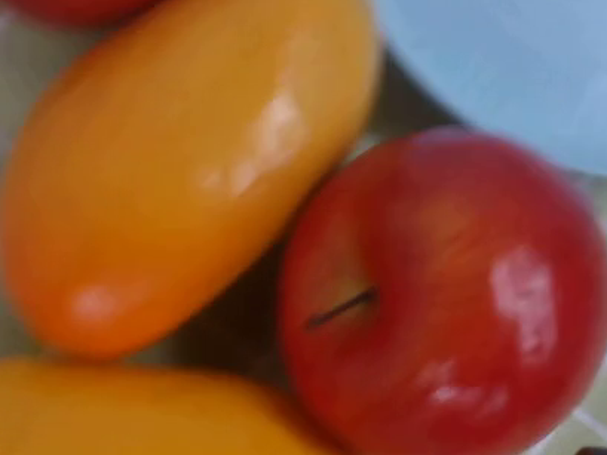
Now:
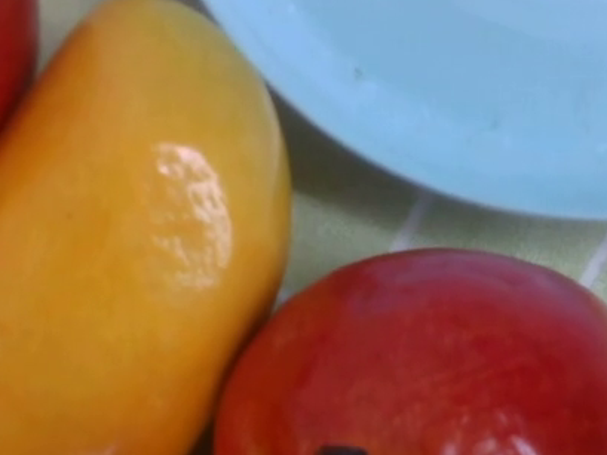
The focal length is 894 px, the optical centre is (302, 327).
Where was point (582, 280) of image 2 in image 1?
hidden
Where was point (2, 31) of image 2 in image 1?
out of view
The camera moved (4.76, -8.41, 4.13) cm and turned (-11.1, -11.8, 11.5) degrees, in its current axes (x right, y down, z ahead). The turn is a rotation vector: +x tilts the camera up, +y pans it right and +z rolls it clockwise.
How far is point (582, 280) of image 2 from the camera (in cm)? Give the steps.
In image 1: hidden, so can't triangulate
Depth ≈ 19.9 cm
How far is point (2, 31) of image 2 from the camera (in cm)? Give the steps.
In image 1: out of view, so can't triangulate
Depth ≈ 16.5 cm
